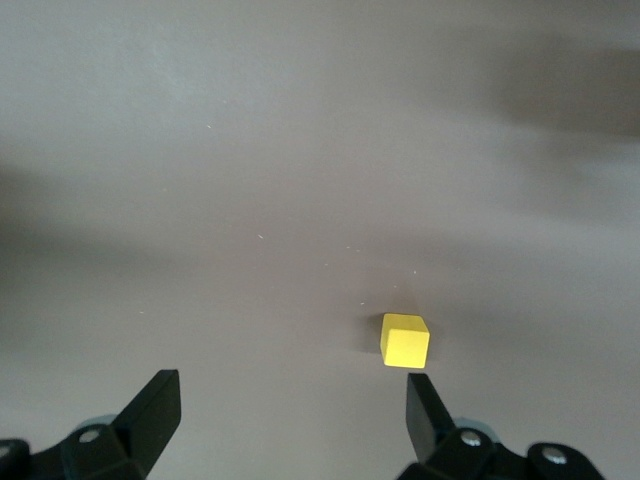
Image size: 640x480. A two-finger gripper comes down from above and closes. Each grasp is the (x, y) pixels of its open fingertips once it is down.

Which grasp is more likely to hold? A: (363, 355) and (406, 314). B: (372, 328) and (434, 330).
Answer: B

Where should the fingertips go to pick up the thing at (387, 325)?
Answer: [[379, 312], [432, 349]]

